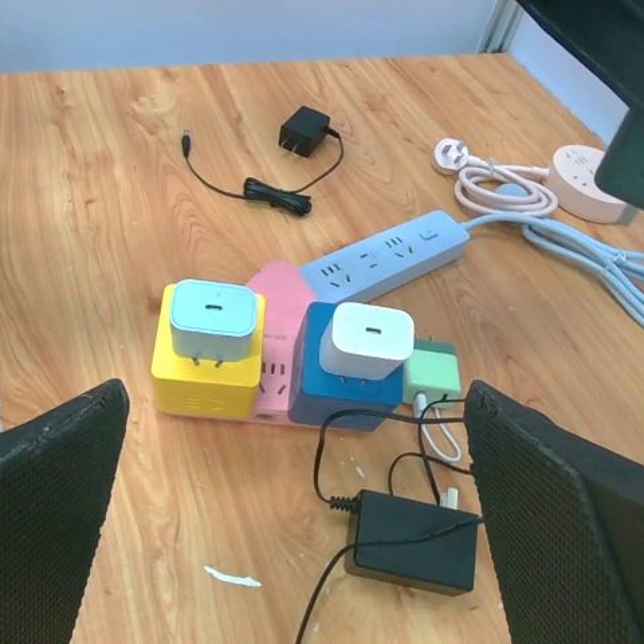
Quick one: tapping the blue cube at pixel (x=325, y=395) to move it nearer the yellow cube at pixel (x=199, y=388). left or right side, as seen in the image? right
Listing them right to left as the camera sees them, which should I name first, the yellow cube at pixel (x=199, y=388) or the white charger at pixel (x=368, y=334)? the white charger
